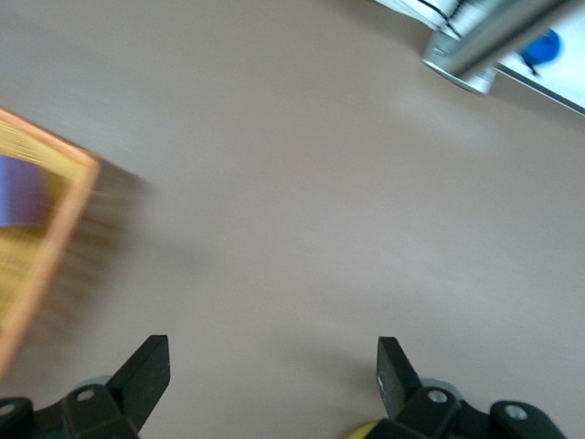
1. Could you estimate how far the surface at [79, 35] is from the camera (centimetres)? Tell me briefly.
In camera coordinates, the surface at [79, 35] has a depth of 36.8cm.
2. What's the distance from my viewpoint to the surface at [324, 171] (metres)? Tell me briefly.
The surface at [324, 171] sits 0.398m from the camera.
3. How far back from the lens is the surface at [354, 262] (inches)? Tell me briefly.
The surface at [354, 262] sits 15.8in from the camera.
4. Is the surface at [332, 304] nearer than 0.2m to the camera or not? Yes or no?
No
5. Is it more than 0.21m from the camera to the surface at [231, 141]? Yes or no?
Yes
